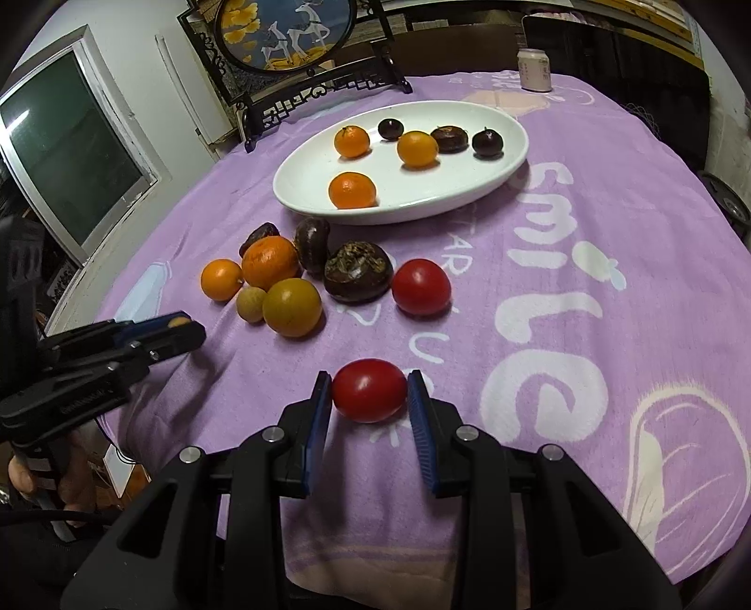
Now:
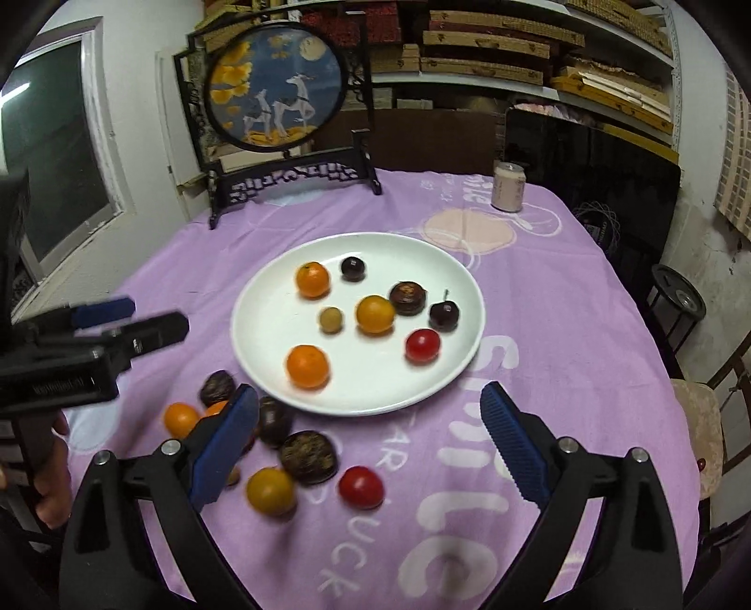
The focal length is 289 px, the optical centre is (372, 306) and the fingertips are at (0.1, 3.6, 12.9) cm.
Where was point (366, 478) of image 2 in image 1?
[426, 268]
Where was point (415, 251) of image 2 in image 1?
[449, 108]
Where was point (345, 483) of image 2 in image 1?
[401, 277]
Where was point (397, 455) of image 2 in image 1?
[461, 259]
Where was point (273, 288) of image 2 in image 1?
[314, 159]
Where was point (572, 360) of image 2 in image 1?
[629, 185]
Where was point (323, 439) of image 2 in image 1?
[372, 245]
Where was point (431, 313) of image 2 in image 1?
[474, 144]
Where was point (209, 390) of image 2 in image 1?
[250, 239]
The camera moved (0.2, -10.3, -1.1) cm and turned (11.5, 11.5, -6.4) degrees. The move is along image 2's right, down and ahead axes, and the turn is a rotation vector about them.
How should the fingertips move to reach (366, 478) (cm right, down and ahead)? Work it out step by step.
Same point in image 1: (426, 268)
Lens distortion: too large to triangulate
Depth by eye ≈ 16.6 cm
Right of the camera ≈ -0.4 cm
Down from the camera ≈ 11.3 cm
From the fingertips = (right, down, depth) − fingertips = (-0.4, 11.3, 16.6) − (0.1, 3.6, 12.9) = (-0.5, 7.7, 3.7) cm
Between the fingers? no
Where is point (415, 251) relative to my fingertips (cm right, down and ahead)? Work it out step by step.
Same point in image 1: (449, 108)
Lens distortion: too large to triangulate
Depth by eye ≈ 36.0 cm
Right of the camera ≈ 5.5 cm
Down from the camera ≈ -7.0 cm
From the fingertips = (right, down, depth) − fingertips = (5.5, -7.0, 36.0) − (0.1, 3.6, 12.9) = (5.4, -10.6, 23.1) cm
Between the fingers? no
